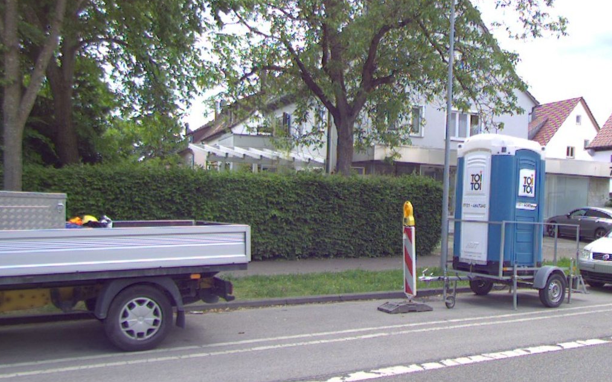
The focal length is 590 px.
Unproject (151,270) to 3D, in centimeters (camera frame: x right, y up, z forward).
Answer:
(-163, -82, 638)

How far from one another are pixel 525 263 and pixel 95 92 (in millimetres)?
15742

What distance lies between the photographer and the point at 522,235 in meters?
9.75

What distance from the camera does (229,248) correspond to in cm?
672

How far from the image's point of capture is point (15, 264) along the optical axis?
19.0 ft

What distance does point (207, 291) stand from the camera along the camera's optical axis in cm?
723

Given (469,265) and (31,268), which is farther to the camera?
(469,265)

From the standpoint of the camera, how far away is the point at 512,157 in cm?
959

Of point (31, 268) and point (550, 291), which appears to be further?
point (550, 291)

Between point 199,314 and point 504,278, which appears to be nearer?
point 199,314

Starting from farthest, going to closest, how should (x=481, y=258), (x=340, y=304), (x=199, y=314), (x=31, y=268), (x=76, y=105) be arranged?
(x=76, y=105)
(x=481, y=258)
(x=340, y=304)
(x=199, y=314)
(x=31, y=268)

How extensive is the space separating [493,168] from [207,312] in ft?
16.4

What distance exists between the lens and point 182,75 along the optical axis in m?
14.5

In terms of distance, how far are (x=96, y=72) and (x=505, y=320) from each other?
671 inches

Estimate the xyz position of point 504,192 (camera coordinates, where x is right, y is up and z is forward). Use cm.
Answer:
(324, -3, 952)

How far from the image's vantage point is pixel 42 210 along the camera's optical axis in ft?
19.9

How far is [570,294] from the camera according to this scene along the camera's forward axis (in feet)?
34.6

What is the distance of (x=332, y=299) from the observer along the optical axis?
960cm

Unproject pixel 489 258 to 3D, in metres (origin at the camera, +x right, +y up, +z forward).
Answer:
(2.99, -1.06, 9.45)

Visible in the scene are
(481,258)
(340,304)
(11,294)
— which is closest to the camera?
(11,294)

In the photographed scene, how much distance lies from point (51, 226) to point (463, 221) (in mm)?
6524

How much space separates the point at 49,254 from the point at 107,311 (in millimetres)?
777

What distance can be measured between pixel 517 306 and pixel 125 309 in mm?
6081
